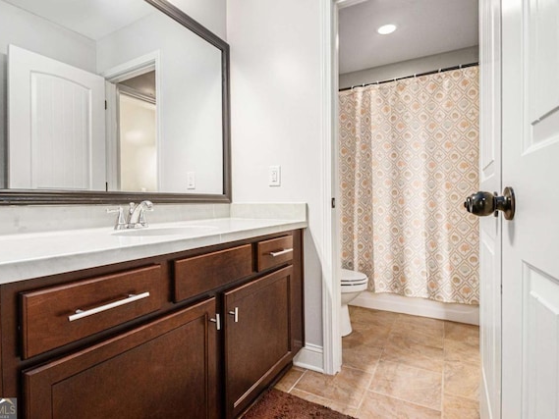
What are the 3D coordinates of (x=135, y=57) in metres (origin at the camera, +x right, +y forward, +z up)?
(-0.69, 1.44, 0.73)

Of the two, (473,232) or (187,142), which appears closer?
(187,142)

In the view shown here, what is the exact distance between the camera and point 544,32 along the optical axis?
45 cm

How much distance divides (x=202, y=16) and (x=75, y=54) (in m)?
0.88

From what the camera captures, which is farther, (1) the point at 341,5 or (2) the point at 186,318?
(1) the point at 341,5

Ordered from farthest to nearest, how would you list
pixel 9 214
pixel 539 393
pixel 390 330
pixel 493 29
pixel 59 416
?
1. pixel 390 330
2. pixel 9 214
3. pixel 493 29
4. pixel 59 416
5. pixel 539 393

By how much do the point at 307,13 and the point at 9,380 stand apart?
1.97 m

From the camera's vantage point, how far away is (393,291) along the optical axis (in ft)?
8.82

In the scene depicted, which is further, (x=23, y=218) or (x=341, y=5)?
(x=341, y=5)

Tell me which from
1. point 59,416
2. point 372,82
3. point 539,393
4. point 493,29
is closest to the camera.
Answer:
point 539,393

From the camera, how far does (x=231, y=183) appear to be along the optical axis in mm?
1991

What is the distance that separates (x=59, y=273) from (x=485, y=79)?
1284mm

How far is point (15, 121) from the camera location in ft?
3.32

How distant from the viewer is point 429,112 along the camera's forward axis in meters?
2.52

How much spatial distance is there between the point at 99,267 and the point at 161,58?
1.28m

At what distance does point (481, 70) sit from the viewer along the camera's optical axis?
42.6 inches

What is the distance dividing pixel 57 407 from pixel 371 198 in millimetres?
2533

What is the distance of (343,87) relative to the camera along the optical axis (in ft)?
10.1

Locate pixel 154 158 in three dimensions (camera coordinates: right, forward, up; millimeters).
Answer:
(-636, 1540, 260)

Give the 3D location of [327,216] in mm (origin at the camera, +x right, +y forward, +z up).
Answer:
(262, 1695, -38)

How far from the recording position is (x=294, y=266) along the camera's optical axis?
1.66m

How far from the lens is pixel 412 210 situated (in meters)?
2.61

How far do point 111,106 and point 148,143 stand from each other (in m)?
0.24
